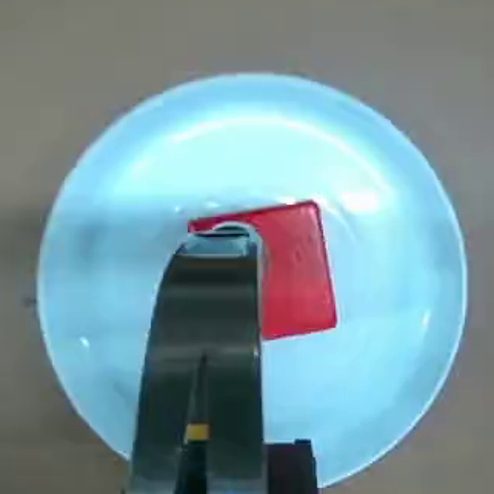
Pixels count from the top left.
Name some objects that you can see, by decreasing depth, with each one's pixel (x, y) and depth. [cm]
light blue plate: [356, 388]; 28.5 cm
red plastic square: [297, 297]; 22.8 cm

